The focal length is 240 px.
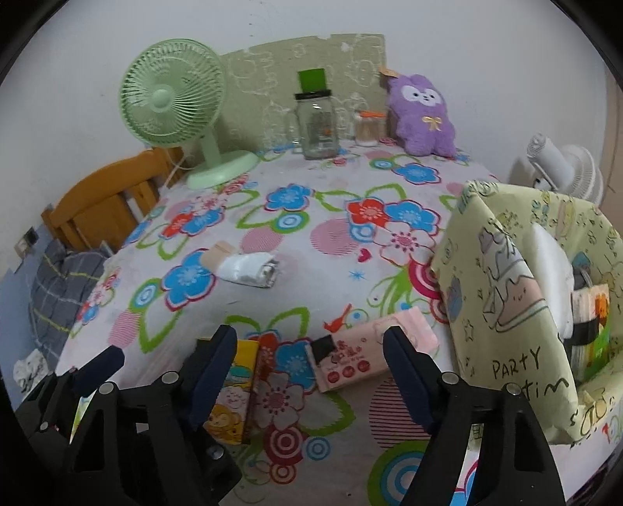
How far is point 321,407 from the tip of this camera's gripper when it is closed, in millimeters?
57

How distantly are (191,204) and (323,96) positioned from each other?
1.022 feet

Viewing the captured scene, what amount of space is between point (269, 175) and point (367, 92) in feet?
1.06

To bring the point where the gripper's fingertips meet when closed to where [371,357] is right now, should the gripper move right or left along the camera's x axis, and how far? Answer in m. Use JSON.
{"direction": "right", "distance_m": 0.041}

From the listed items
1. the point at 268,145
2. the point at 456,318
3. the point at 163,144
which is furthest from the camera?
the point at 268,145

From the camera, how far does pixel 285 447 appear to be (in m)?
0.12

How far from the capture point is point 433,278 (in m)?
0.20

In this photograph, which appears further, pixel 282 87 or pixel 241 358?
pixel 282 87

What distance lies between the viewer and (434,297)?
18.5 cm

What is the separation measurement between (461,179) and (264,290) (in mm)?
362

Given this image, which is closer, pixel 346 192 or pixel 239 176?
pixel 346 192

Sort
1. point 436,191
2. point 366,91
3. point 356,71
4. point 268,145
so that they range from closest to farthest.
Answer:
1. point 436,191
2. point 356,71
3. point 366,91
4. point 268,145

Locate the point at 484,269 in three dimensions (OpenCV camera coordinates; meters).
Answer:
(0.093, 0.002, 0.103)

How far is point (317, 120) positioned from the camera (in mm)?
385

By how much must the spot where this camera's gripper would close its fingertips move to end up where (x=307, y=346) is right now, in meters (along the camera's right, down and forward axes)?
(-0.003, 0.022, 0.039)

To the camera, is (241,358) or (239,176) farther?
(239,176)

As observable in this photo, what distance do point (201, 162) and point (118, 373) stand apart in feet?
1.89

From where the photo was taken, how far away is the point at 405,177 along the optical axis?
1.132 feet

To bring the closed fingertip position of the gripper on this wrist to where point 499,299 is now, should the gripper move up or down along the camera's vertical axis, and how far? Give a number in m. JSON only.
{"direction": "up", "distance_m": 0.021}

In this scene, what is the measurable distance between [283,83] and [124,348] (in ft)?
1.93

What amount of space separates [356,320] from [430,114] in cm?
44.2

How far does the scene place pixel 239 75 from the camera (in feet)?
1.36

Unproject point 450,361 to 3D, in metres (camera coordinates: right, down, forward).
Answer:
(0.103, 0.069, 0.144)

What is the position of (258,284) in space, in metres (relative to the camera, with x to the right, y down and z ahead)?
(-0.046, 0.016, 0.216)

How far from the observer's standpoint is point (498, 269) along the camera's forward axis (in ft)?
0.29

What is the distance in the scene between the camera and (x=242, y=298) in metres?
0.22

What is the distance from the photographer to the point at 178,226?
343 millimetres
